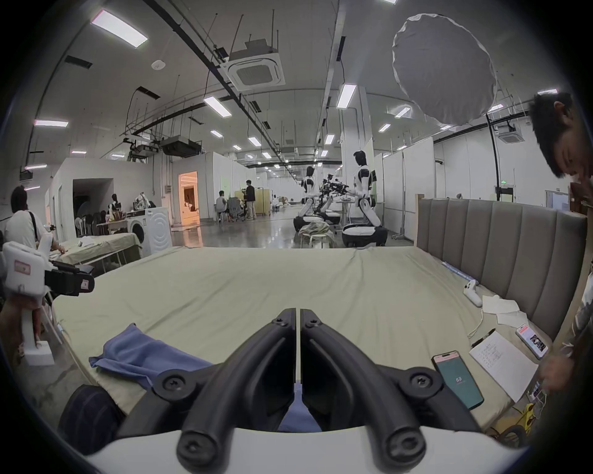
| point x=378, y=100 depth from viewpoint (meters) | 5.39 |
| farther one between point x=359, y=310 and point x=334, y=109 | point x=334, y=109 |
| front-most of point x=315, y=119, point x=359, y=127 | point x=359, y=127 |
| sensor-to-point x=439, y=169 distance (meters) | 7.50 |
| point x=237, y=155 depth value (meters) | 8.32 |
